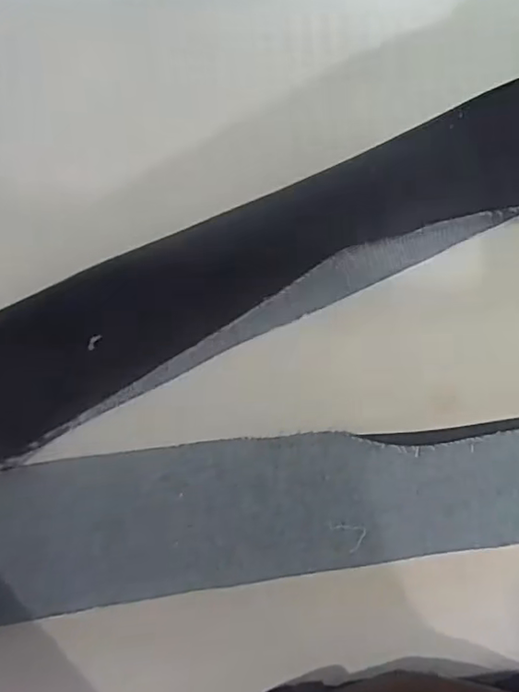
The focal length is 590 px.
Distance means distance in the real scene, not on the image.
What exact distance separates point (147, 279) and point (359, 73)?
0.934ft

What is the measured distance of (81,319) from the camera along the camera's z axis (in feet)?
1.711

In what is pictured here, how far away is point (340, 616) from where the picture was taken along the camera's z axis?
558mm

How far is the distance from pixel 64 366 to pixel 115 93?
0.799ft

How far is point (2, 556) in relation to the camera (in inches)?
21.40

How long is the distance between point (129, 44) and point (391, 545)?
0.507 meters

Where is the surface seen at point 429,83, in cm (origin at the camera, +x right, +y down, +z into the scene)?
(16.9, -26.3, 54.6)

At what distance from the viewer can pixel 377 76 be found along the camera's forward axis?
54.7cm

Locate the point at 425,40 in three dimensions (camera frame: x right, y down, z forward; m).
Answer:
(0.163, -0.301, 0.534)

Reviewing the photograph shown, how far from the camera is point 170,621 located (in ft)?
1.833

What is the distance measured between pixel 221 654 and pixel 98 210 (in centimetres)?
41.3

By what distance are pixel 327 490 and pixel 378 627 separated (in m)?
0.137

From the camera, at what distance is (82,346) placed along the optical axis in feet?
1.728

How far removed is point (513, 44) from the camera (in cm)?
53.0

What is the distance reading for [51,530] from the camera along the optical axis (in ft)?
1.779

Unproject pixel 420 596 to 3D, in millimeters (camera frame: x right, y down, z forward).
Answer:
(148, 224, 531)

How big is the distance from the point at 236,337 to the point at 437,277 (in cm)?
19.3

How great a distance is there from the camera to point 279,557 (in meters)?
0.531
